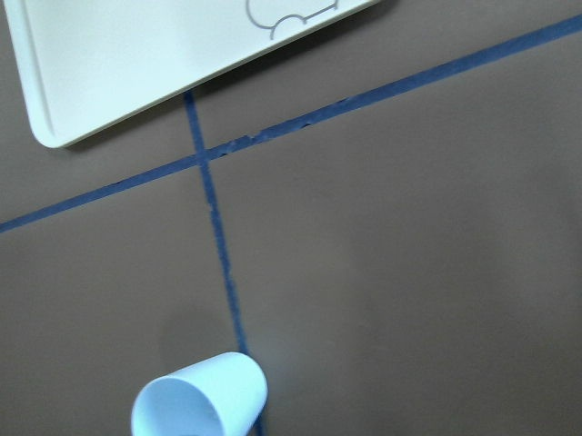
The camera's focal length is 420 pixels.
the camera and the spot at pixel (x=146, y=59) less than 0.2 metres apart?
no
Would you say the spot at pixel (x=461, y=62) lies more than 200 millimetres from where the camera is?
yes
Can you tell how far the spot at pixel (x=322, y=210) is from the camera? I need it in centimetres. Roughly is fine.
33 centimetres
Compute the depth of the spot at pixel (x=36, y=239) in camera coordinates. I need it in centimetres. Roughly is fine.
44 centimetres
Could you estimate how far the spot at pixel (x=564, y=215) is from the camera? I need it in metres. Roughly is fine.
0.27 metres
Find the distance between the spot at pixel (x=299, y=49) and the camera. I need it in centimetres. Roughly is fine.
33 centimetres
